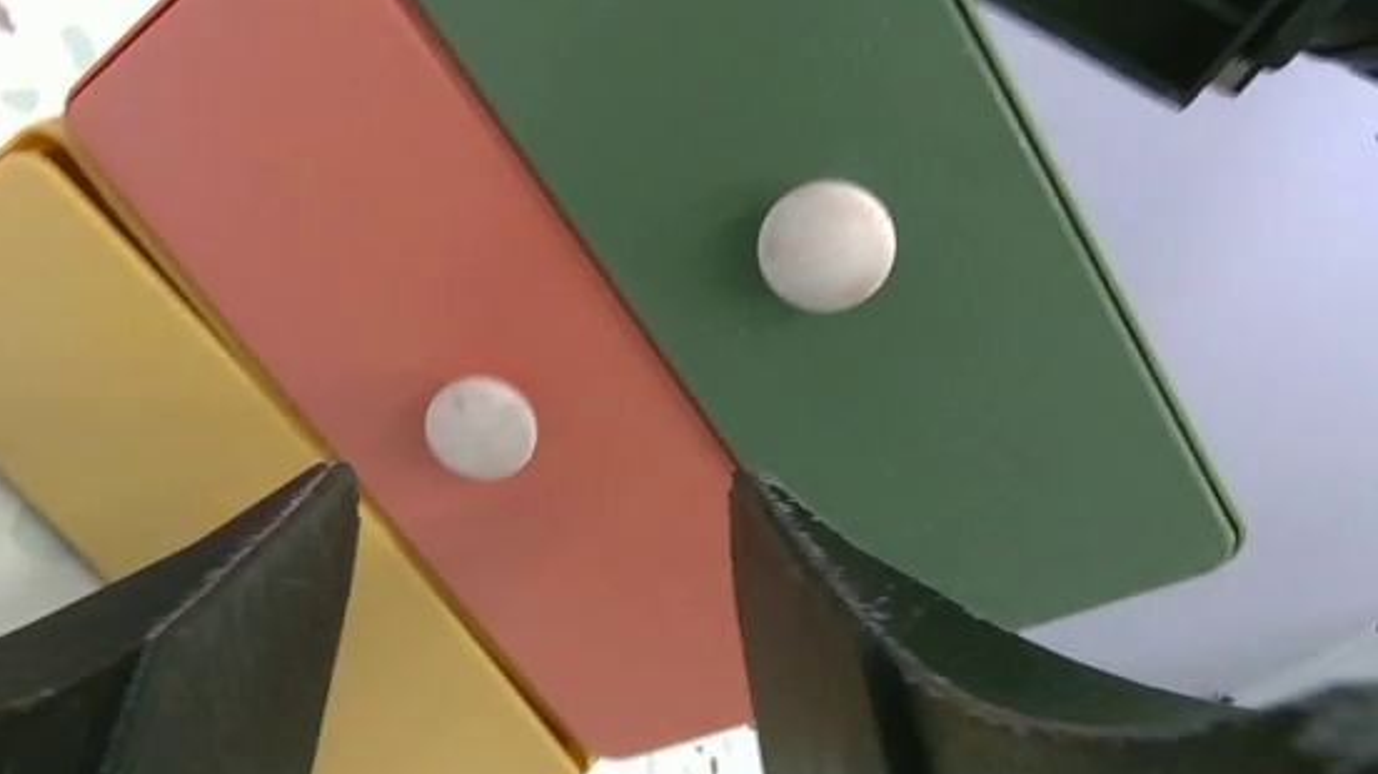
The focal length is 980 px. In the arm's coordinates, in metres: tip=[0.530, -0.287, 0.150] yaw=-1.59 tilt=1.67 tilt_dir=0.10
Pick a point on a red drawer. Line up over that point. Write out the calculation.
Red drawer: at (380, 218)
Going straight down, the gripper lands at: (43, 759)
Error right in the picture ~ -0.031 m, after correcting for the viewing angle (in raw pixels, the point is right of the landing spot)
Error up in the picture ~ 0.051 m
Picture right, in the arm's axes = (cos(yaw), sin(yaw)) = (cos(-1.59), sin(-1.59)) = (-0.019, -1.000)
Picture up, in the arm's axes = (-sin(yaw), cos(yaw)) = (1.000, -0.019)
Move = error right * picture right + error up * picture up = -0.031 * (-0.019, -1.000) + 0.051 * (1.000, -0.019) = (0.052, 0.030) m
Target = tip + move = (0.530, -0.287) + (0.052, 0.030) = (0.582, -0.257) m
Distance to move = sqrt(0.052**2 + 0.030**2) = 0.060 m
Lined up already (within 0.02 m)? 0.060 >= 0.02, so no
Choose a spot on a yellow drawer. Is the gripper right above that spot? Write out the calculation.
Yellow drawer: at (133, 443)
Going straight down, the gripper lands at: (43, 759)
Error right in the picture ~ -0.025 m, after correcting for the viewing angle (in raw pixels, the point is right of the landing spot)
Error up in the picture ~ 0.048 m
Picture right, in the arm's axes = (cos(yaw), sin(yaw)) = (cos(-1.59), sin(-1.59)) = (-0.019, -1.000)
Picture up, in the arm's axes = (-sin(yaw), cos(yaw)) = (1.000, -0.019)
Move = error right * picture right + error up * picture up = -0.025 * (-0.019, -1.000) + 0.048 * (1.000, -0.019) = (0.048, 0.024) m
Target = tip + move = (0.530, -0.287) + (0.048, 0.024) = (0.578, -0.263) m
Distance to move = sqrt(0.048**2 + 0.024**2) = 0.054 m
Lined up (within 0.02 m)? 0.054 >= 0.02, so no
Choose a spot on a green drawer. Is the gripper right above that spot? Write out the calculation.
Green drawer: at (780, 93)
Going straight down, the gripper lands at: (43, 759)
Error right in the picture ~ -0.010 m, after correcting for the viewing angle (in raw pixels, the point is right of the landing spot)
Error up in the picture ~ 0.044 m
Picture right, in the arm's axes = (cos(yaw), sin(yaw)) = (cos(-1.59), sin(-1.59)) = (-0.019, -1.000)
Picture up, in the arm's axes = (-sin(yaw), cos(yaw)) = (1.000, -0.019)
Move = error right * picture right + error up * picture up = -0.010 * (-0.019, -1.000) + 0.044 * (1.000, -0.019) = (0.044, 0.009) m
Target = tip + move = (0.530, -0.287) + (0.044, 0.009) = (0.574, -0.278) m
Distance to move = sqrt(0.044**2 + 0.009**2) = 0.045 m
Lined up (within 0.02 m)? 0.045 >= 0.02, so no
